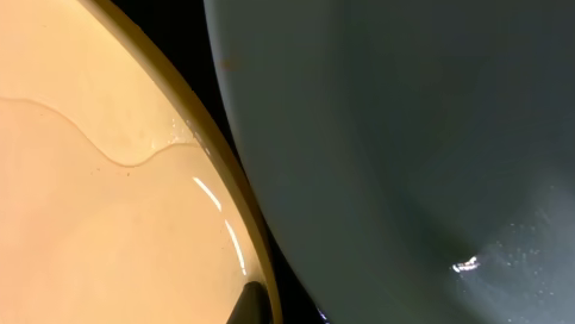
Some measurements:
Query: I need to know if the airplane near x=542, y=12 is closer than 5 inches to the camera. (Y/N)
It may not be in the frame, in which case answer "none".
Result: none
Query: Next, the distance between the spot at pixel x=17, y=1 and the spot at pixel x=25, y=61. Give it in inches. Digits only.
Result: 0.5
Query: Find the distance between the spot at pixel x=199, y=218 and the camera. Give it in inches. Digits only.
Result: 3.7
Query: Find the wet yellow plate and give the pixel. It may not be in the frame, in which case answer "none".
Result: x=42, y=160
